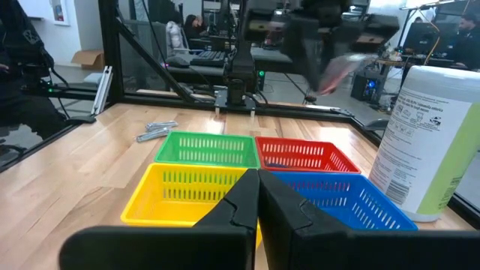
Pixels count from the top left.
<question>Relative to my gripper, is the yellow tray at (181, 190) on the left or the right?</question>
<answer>left</answer>
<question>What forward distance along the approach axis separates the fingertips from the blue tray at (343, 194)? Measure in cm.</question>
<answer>21</answer>
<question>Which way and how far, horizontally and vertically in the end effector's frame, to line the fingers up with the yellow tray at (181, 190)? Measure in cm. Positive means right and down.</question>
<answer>[-9, +14]</answer>
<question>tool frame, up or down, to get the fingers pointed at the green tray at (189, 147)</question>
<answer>down</answer>
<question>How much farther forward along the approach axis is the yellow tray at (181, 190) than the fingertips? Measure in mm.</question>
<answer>198</answer>
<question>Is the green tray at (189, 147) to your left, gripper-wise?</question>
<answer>yes</answer>
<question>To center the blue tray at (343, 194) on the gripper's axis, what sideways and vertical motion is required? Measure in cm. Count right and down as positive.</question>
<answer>[+15, +15]</answer>
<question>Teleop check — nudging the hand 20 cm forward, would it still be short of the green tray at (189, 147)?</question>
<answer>yes</answer>
